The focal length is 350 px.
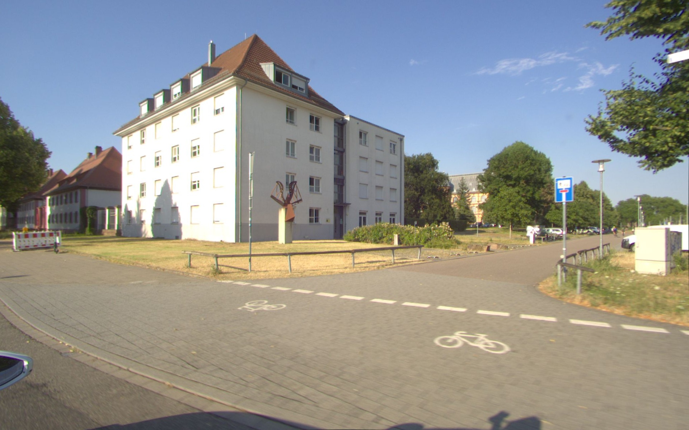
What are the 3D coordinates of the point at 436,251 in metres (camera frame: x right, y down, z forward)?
(6.02, 1.88, 23.25)

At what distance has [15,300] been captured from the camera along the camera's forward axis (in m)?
7.40

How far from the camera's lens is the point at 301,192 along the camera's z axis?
1204 inches

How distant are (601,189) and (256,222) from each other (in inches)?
853

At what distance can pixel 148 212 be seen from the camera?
118ft

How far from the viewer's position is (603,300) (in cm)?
701

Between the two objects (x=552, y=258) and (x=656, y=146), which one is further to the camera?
(x=552, y=258)

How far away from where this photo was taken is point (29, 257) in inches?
660

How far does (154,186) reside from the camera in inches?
1387

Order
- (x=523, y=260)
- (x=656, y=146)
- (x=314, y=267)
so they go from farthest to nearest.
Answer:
(x=523, y=260), (x=314, y=267), (x=656, y=146)

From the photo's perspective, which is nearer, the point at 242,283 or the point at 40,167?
the point at 242,283

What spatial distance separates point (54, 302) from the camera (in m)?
7.20

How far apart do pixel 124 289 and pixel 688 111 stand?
1356cm

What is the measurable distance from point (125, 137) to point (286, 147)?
23849 mm

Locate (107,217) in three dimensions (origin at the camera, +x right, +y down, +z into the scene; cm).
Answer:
(-2989, -48, 4432)

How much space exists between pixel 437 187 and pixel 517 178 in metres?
15.0

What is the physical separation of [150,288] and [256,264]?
14.7 ft

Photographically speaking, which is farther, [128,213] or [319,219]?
[128,213]

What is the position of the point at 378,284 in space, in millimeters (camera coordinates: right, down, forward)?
(890, 1611, 9416)

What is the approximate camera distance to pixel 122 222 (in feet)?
138

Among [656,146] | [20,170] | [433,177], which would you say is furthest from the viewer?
[433,177]

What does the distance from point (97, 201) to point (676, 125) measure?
2524 inches

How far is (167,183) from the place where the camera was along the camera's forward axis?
33.2 m
